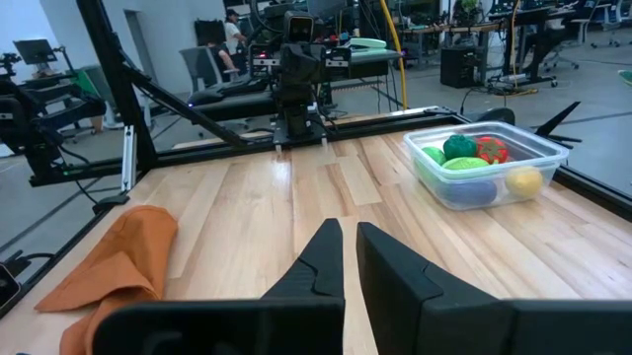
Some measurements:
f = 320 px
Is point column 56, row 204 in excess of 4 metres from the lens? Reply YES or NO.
NO
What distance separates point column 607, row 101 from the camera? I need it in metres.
I'd say 3.12 metres.
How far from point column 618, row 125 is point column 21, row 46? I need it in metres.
Roughly 6.52 metres.
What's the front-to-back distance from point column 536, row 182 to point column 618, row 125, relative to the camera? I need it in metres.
It's 2.25 metres deeper.
